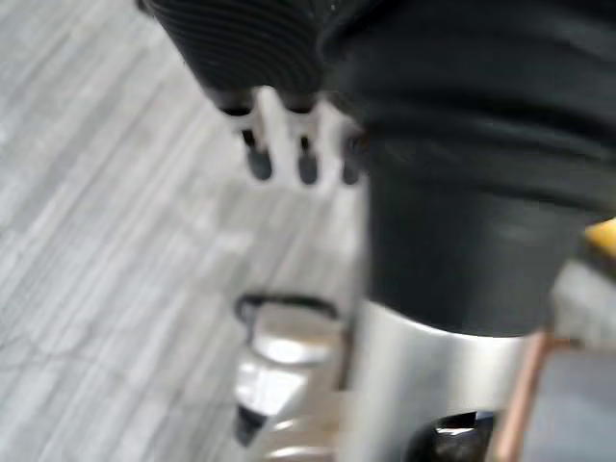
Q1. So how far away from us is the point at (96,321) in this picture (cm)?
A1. 47.6 cm

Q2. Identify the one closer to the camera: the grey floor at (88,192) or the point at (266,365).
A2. The point at (266,365)

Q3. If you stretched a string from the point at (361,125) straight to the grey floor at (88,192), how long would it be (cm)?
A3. 58.5 cm

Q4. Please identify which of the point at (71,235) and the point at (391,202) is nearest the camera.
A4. The point at (391,202)

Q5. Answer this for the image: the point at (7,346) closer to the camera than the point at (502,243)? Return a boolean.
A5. False

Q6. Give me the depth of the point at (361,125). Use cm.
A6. 7.0 cm

